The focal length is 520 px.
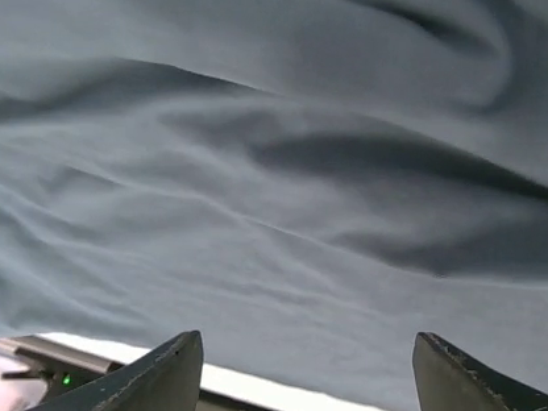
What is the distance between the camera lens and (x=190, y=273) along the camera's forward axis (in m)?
0.33

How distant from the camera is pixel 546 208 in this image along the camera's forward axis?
0.618ft

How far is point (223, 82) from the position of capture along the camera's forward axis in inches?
8.34

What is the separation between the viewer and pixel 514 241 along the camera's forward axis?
19.5 cm

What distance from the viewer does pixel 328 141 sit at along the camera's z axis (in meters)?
0.21

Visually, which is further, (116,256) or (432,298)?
(116,256)

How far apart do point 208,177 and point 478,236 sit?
122 mm

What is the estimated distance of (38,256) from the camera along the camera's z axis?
0.39 m

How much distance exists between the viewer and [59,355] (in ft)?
2.00

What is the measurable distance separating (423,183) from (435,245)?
29 mm

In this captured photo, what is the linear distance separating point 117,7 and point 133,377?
0.15 metres

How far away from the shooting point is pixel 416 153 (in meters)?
0.20

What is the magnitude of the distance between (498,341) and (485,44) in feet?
0.55

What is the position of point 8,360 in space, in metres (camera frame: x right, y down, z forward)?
(-0.356, 0.209, 0.701)

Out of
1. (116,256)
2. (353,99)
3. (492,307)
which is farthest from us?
(116,256)

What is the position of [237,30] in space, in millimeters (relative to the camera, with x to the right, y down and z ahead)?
(-12, -60, 187)

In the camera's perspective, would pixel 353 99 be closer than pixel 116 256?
Yes

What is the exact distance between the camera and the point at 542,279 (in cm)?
19.2

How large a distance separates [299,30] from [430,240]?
96 millimetres

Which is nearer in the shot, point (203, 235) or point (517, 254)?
point (517, 254)

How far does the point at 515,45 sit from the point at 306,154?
0.283 ft

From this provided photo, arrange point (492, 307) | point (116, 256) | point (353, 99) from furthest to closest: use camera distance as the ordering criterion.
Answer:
point (116, 256), point (492, 307), point (353, 99)

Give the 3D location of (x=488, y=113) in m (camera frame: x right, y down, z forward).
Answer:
(0.068, -0.029, 0.165)
